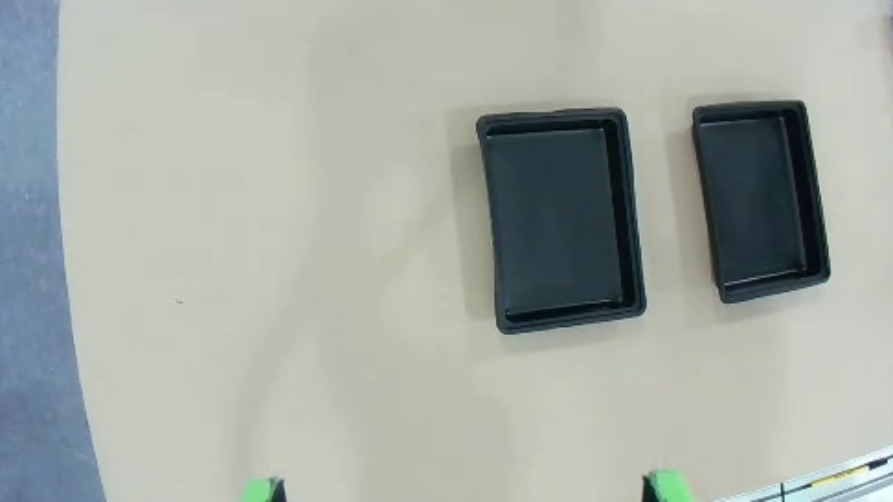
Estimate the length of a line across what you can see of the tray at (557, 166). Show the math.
Real size ~ 18.8 cm
Edge pixels: (551, 113), (572, 324)
Size in the image = sqrt((572 - 551)**2 + (324 - 113)**2) = 212 px
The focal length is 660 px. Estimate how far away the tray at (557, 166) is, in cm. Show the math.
Depth = focal length * real size / size in the image = 660 * 18.8 / 212 = 58.5 cm
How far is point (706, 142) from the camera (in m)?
0.621
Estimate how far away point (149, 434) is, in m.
0.561
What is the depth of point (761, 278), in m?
0.633
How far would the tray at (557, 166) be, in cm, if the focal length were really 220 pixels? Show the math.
Depth = focal length * real size / size in the image = 220 * 18.8 / 212 = 19.5 cm
